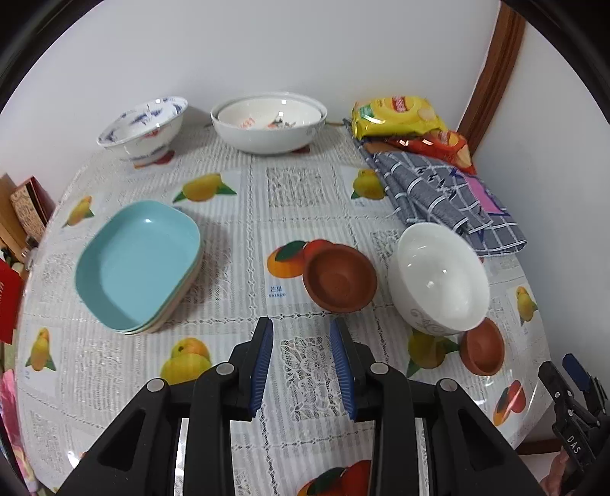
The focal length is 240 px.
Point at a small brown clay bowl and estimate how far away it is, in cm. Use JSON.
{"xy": [339, 277], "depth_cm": 24.1}
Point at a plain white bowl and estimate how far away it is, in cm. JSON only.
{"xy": [263, 123], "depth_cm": 39.5}
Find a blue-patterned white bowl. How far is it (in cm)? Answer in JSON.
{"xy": [140, 136], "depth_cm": 25.1}
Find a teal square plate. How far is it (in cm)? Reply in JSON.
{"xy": [134, 264], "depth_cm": 21.5}
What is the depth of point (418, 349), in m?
0.22
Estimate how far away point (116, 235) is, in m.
0.22
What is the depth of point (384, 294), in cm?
24.7
